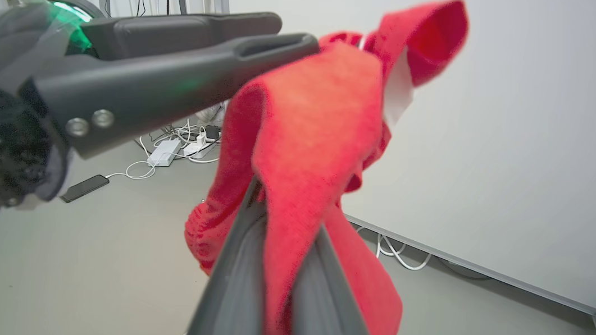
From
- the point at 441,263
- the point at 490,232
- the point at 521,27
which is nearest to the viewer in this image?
the point at 521,27

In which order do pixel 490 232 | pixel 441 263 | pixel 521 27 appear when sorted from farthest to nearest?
pixel 441 263 → pixel 490 232 → pixel 521 27

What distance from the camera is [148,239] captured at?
0.797 metres

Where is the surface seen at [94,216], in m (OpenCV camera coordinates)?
(-0.675, 0.165, 0.870)

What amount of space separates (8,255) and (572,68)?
1.363 metres

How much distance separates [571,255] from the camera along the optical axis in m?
0.552

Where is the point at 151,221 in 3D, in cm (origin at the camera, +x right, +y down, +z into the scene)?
(-47.2, 17.4, 86.4)

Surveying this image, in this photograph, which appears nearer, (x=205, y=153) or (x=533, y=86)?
(x=533, y=86)

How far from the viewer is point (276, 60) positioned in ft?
0.264

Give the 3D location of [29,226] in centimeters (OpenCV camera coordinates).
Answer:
(-86.7, 19.4, 81.9)

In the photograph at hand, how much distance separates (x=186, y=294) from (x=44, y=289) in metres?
0.363

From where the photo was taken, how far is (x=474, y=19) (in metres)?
0.469

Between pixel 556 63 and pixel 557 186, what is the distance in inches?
8.75

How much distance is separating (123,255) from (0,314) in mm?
279

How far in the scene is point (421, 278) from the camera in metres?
0.727

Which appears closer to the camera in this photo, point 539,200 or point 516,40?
point 516,40

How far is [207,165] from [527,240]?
1061mm

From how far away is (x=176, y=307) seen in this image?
2.046ft

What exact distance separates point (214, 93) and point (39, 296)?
88.0cm

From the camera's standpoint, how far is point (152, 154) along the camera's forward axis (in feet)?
3.948

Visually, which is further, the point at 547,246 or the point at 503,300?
the point at 503,300

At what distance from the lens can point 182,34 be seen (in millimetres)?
101

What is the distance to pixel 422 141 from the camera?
607 millimetres
